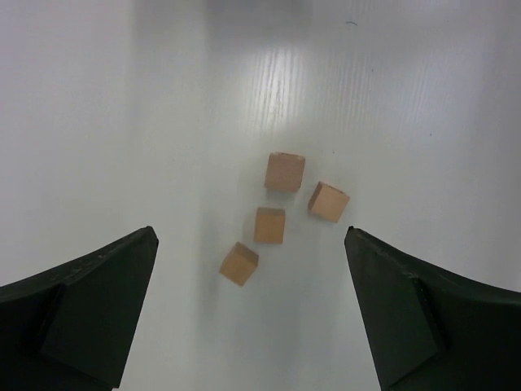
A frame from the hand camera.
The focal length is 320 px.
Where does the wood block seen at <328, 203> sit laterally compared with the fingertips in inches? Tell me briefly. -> Approximately 2.8 inches right.
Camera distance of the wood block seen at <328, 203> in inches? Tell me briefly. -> Somewhere near 12.3 inches.
